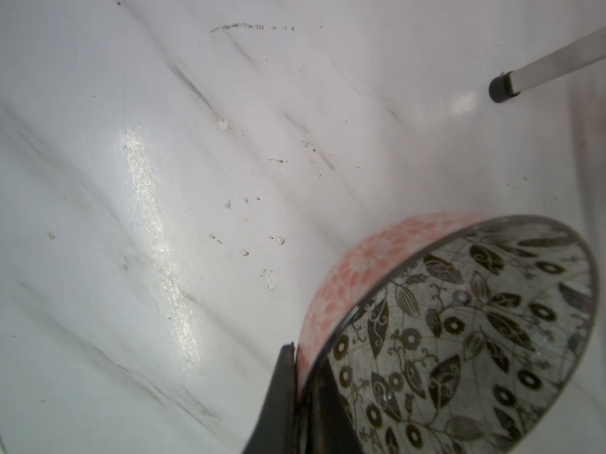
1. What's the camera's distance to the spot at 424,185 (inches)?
6.8 in
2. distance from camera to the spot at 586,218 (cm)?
19.4 cm
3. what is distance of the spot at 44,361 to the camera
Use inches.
6.1 in
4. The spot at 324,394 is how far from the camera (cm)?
7.0 cm
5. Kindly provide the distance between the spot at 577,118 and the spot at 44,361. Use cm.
38.5 cm
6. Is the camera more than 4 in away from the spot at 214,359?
Yes
